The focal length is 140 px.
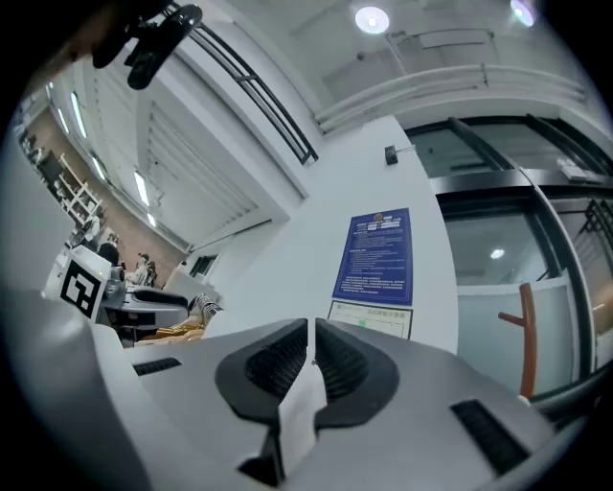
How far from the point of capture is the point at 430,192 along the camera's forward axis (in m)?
0.570

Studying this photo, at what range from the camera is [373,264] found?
21.74 inches

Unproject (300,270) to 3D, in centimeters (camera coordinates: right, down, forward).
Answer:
(-5.4, 12.8, 78.6)

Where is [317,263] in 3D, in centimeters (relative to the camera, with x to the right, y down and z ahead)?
(3.8, 8.1, 74.2)

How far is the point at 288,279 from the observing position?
0.800 m

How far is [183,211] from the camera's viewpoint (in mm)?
2526

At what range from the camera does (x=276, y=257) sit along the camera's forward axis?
1.015m

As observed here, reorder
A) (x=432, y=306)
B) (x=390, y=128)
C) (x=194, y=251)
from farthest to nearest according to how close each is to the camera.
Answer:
(x=194, y=251) > (x=390, y=128) > (x=432, y=306)

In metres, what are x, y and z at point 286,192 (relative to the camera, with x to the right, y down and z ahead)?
(-0.209, -0.499, 1.248)

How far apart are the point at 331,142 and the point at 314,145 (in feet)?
1.058

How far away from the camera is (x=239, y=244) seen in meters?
1.701

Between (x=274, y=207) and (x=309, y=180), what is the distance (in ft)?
1.498

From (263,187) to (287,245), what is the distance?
0.501 m

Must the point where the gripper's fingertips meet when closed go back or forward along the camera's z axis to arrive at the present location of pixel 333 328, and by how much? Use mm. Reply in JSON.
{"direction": "back", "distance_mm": 19}

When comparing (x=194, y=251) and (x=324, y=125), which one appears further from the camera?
(x=194, y=251)

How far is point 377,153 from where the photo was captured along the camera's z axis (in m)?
1.081

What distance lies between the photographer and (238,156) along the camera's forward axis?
897 mm

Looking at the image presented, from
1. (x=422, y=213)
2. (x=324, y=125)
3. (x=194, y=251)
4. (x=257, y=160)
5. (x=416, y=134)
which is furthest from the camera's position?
(x=194, y=251)

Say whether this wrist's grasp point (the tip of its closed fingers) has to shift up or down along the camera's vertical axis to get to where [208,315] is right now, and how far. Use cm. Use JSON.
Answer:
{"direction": "down", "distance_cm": 12.8}

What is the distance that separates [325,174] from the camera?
1.432 meters

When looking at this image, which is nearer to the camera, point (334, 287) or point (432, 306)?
point (432, 306)

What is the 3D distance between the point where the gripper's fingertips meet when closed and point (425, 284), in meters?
0.486

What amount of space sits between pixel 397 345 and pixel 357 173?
125.3 cm

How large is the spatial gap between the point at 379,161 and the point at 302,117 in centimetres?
209.1

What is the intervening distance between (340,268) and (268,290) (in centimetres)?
47.5

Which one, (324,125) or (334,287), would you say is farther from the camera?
(324,125)

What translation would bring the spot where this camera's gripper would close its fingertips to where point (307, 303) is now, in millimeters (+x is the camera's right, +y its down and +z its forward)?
(-3, 197, 519)
